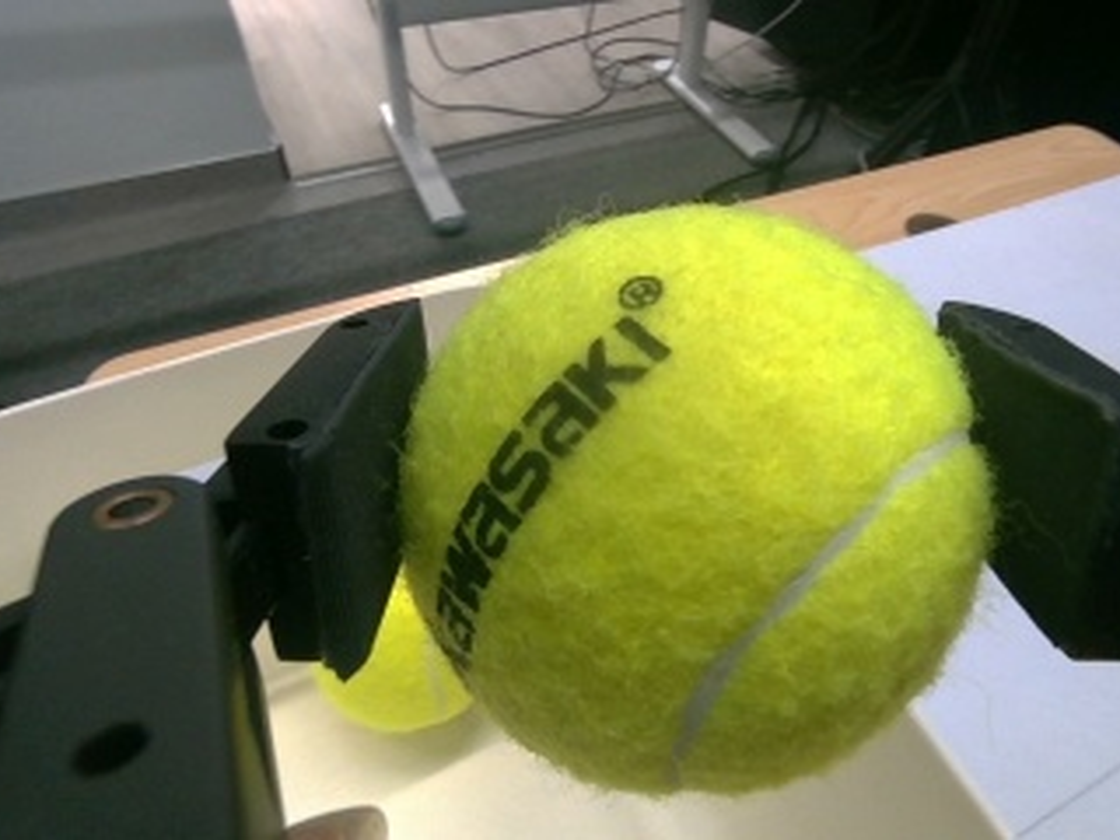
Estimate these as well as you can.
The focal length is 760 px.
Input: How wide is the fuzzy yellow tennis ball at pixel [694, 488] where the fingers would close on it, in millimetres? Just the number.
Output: 67
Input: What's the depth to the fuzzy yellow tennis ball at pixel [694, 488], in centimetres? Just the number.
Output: 7.1
